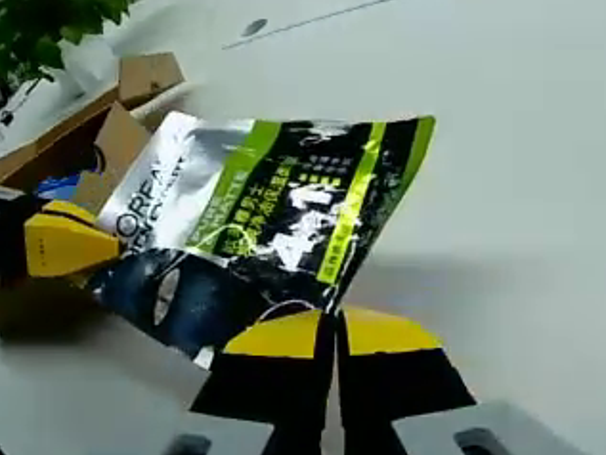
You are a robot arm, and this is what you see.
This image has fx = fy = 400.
**need distance the potted plant at (x=54, y=8) to the pouch at (x=276, y=203)**
I get 71.2 cm.

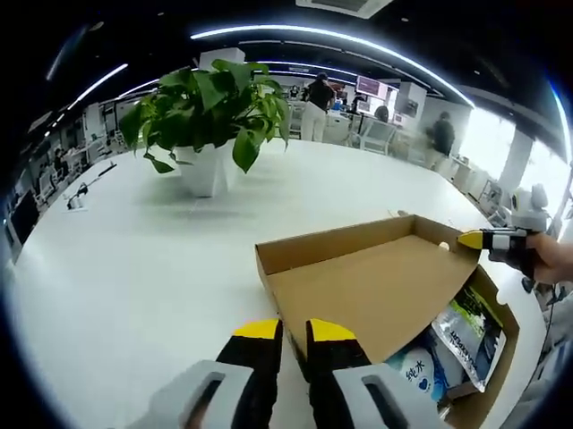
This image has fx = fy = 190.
**need distance the leafy potted plant at (x=210, y=116) to the spot at (x=167, y=292)**
I get 27.1 cm.

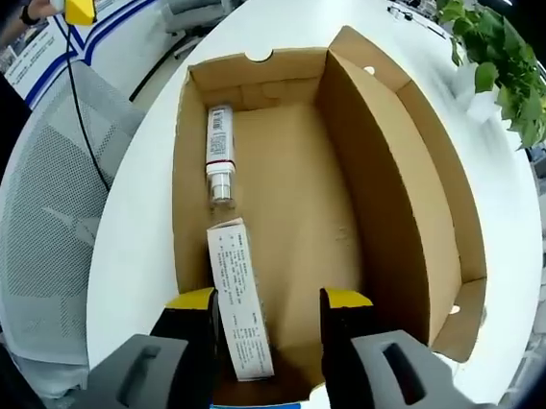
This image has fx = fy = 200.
**need distance the spot at (x=364, y=89) to the spot at (x=146, y=247)**
I get 28.1 cm.

